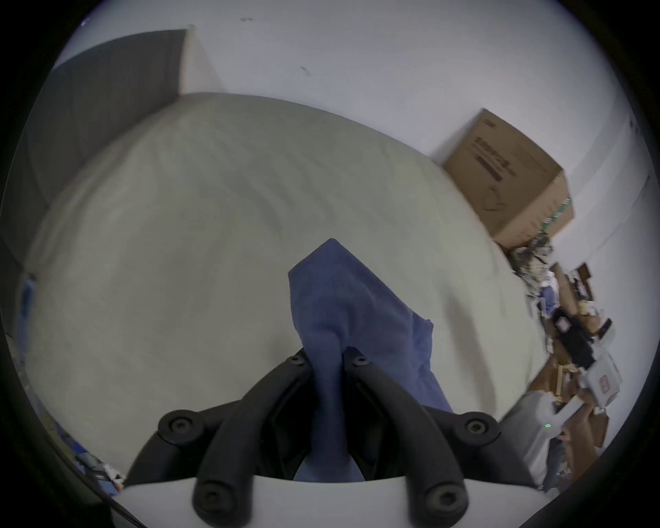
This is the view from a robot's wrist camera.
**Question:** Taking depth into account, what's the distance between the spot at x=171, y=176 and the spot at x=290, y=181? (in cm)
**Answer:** About 23.4 cm, straight-line.

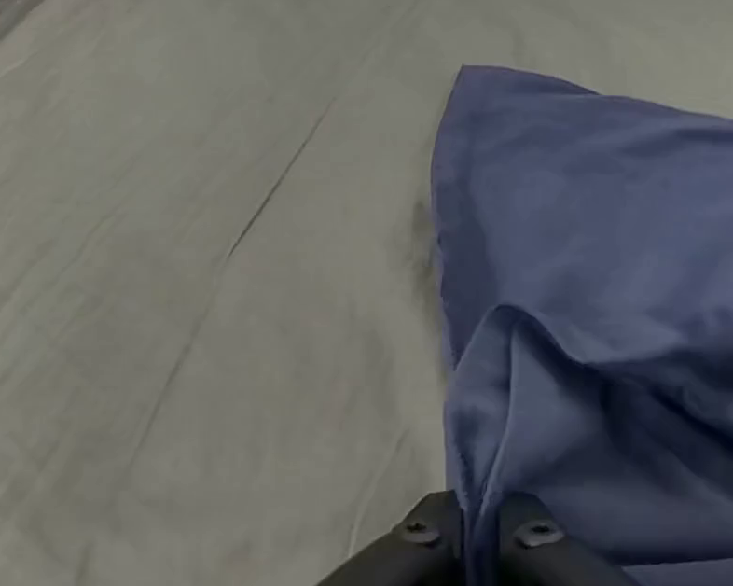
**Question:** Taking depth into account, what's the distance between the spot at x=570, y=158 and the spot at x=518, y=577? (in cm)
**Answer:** About 21.5 cm, straight-line.

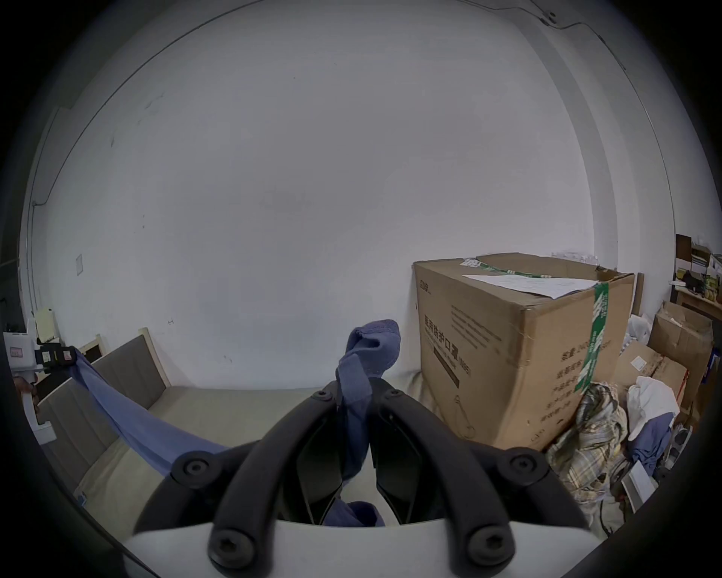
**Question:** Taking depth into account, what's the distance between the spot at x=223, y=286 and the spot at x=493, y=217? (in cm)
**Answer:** About 124.4 cm, straight-line.

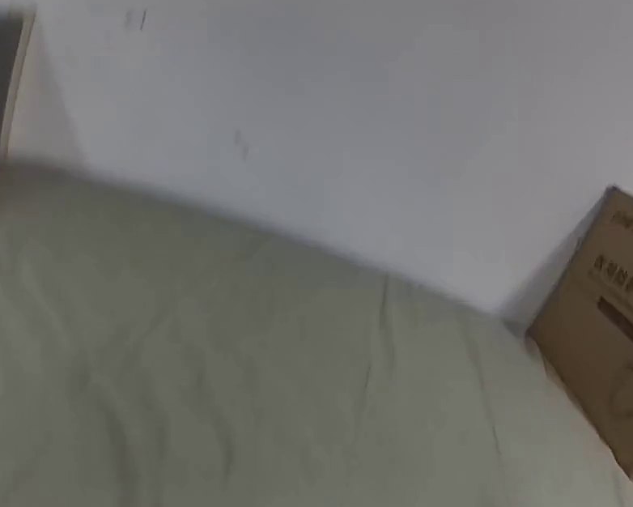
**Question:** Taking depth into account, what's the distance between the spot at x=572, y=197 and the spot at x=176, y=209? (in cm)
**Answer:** About 100.5 cm, straight-line.

